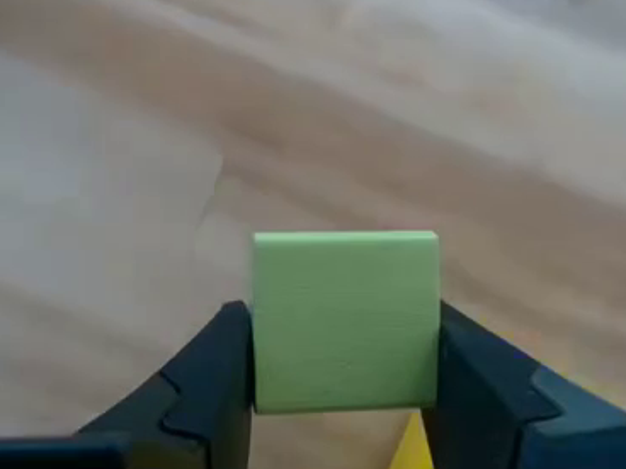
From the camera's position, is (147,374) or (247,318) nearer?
(247,318)

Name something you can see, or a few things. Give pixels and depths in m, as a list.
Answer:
- small cube [346, 322]: 0.092 m

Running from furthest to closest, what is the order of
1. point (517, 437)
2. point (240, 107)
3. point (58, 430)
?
point (240, 107), point (58, 430), point (517, 437)

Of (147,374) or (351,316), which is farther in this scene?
(147,374)

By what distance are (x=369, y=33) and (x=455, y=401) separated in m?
0.178

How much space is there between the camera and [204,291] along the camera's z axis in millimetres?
200

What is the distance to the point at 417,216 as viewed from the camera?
0.211m

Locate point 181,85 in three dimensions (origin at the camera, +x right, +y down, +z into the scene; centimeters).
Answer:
(-5.1, -5.8, 21.2)

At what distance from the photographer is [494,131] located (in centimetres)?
21.9

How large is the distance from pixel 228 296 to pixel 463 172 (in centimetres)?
10.0

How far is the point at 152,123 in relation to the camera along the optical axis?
8.21 inches

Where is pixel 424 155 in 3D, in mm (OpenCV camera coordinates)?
(42, -30, 216)

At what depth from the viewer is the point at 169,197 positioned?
20.4 cm

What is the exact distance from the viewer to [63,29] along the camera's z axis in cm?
21.0

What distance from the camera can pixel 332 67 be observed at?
220 millimetres

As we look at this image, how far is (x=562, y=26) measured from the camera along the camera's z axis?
0.752 feet

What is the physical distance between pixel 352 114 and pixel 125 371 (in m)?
0.128

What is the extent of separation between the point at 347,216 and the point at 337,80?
0.180 feet
